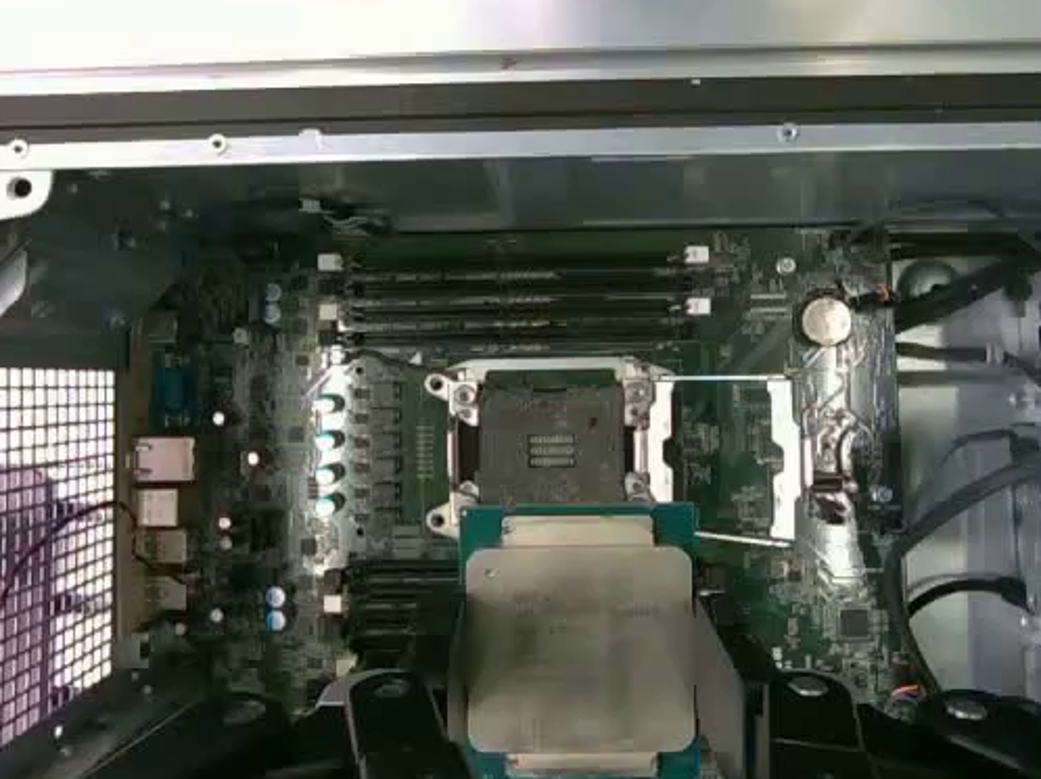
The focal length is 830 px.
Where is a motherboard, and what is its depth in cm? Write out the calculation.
Location: (368, 383)
Opposite edges: (194, 470), (897, 460)
Apparent size = √((897 - 194)² + (470 - 460)²) = 703 px
Real size ≈ 28.3 cm
Depth = focal length × real size / apparent size = 830 × 28.3 / 703 = 33.4 cm
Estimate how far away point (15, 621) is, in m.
0.248
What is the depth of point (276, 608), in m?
0.334
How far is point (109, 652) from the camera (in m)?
0.301
